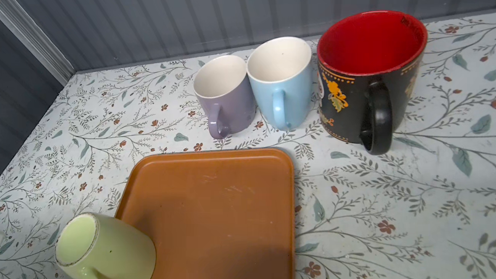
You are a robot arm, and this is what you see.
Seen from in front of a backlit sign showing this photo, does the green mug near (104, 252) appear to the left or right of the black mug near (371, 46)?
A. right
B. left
B. left
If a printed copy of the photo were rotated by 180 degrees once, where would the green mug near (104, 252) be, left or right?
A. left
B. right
B. right
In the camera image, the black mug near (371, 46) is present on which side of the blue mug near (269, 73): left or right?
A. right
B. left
A. right
